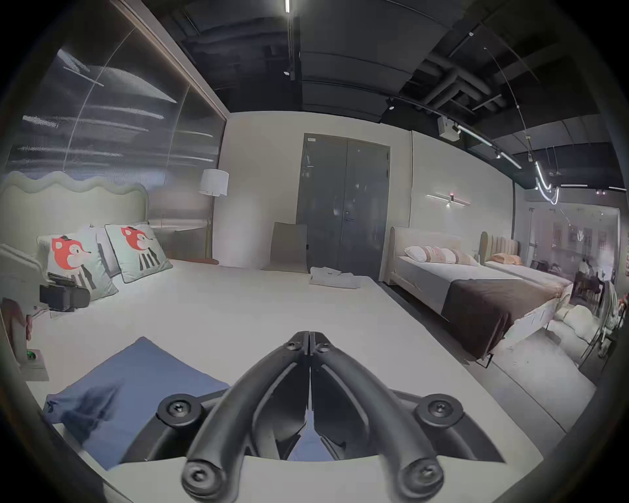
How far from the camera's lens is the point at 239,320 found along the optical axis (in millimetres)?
612

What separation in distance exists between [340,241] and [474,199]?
3096mm

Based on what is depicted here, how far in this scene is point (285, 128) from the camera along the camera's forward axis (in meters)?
2.561

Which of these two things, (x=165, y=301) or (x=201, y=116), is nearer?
(x=165, y=301)

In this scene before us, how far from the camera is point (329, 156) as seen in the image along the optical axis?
8.799 ft

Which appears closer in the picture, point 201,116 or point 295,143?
point 201,116

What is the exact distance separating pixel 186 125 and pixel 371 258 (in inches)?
130.27

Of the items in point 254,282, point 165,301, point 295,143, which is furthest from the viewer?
point 295,143

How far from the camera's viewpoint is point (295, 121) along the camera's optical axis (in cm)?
254.9

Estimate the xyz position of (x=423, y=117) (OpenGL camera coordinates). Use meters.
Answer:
(2.140, 2.650, -2.614)

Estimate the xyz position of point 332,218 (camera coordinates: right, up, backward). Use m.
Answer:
(0.277, 0.531, -2.841)

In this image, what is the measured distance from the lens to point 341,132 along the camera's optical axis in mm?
2621

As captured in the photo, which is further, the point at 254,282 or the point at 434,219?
the point at 434,219

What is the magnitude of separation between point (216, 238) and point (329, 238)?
1792 mm

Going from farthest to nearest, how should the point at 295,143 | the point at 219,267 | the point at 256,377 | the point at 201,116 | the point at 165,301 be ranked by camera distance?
the point at 295,143, the point at 201,116, the point at 219,267, the point at 165,301, the point at 256,377

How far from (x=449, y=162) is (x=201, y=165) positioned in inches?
169.75

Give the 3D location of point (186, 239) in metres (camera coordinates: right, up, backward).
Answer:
(-1.665, 0.170, -2.052)

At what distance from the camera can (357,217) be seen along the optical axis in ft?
9.389

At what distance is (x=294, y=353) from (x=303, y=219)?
2.786 m

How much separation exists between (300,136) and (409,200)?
2.094 meters

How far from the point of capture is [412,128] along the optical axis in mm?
2646

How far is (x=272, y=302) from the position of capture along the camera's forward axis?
803mm

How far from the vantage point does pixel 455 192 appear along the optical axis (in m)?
2.822
